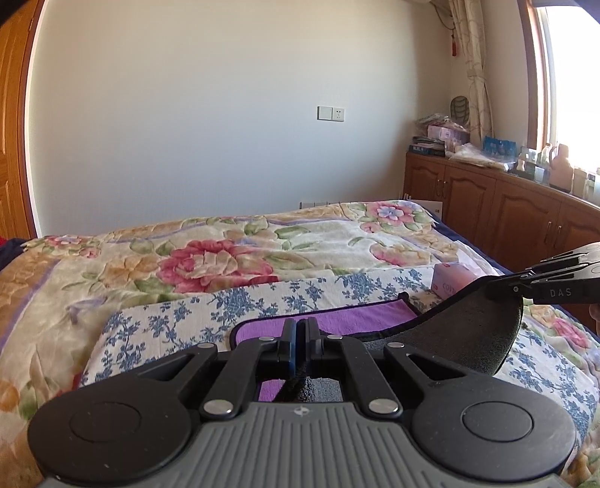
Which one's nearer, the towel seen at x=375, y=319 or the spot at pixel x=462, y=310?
the spot at pixel x=462, y=310

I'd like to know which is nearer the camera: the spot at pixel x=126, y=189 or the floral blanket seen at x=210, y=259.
the floral blanket seen at x=210, y=259

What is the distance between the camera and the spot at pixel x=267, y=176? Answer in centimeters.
158.1cm

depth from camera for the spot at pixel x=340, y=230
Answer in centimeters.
81.8cm

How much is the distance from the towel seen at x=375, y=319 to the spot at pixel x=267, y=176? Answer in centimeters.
134.7cm

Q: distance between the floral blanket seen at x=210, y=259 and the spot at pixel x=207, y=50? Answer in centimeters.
130.3cm

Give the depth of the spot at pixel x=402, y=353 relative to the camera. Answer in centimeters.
8.6cm

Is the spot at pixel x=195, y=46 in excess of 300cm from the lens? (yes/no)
no

